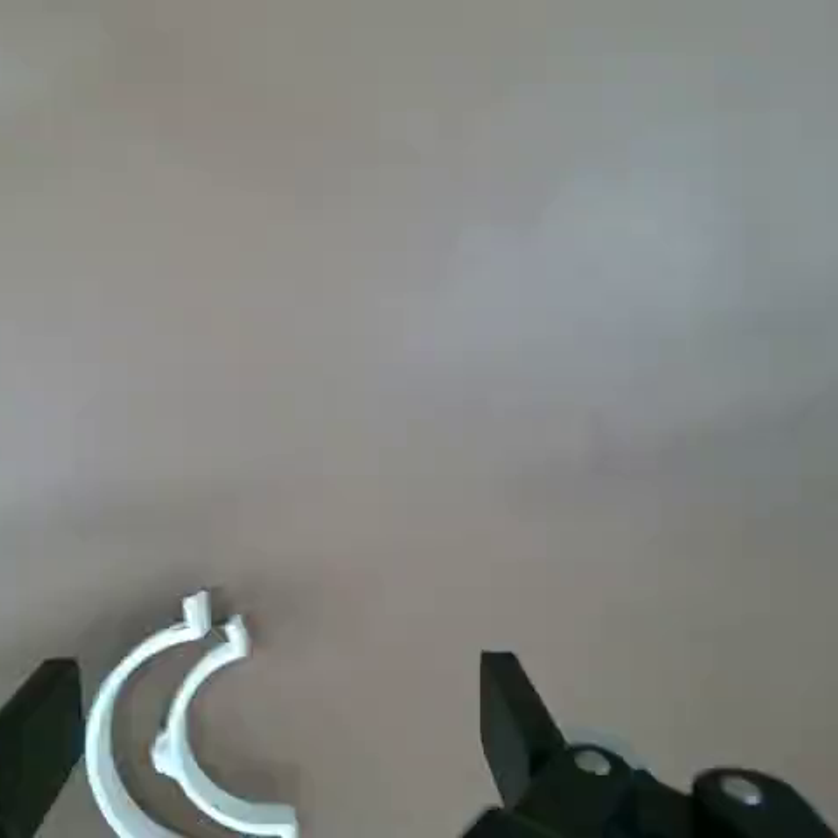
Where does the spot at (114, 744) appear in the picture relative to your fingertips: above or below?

below

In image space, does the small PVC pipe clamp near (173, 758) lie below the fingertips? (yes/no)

yes

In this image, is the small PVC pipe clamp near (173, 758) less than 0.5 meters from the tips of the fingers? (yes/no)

yes

